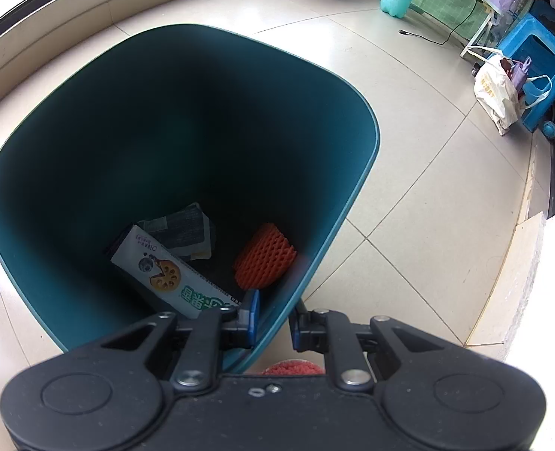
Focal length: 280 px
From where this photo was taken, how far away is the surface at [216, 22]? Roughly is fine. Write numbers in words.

Sixty-five centimetres.

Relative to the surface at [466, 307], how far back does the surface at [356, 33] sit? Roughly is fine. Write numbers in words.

Thirty-two centimetres.

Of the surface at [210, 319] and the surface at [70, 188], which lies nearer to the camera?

The surface at [210, 319].

